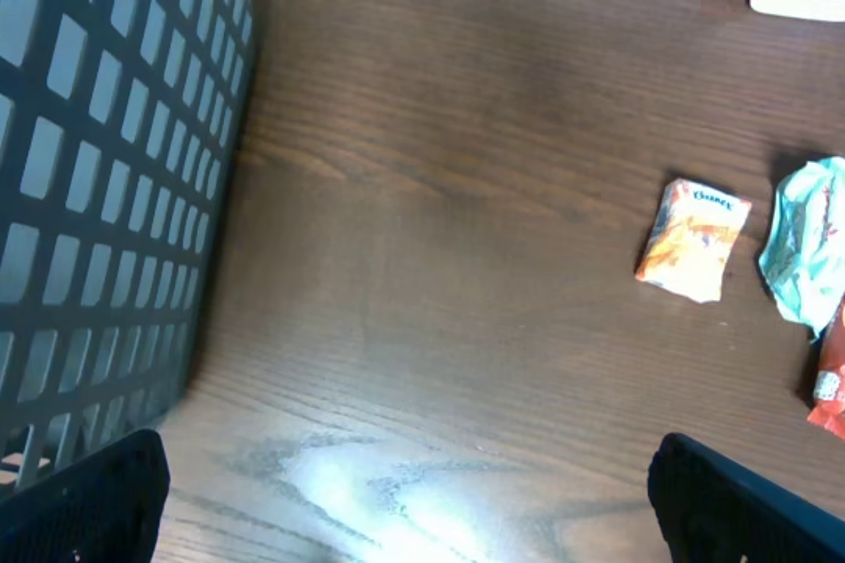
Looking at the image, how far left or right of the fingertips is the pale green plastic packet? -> Right by 267 mm.
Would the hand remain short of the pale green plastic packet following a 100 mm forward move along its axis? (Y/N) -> Y.
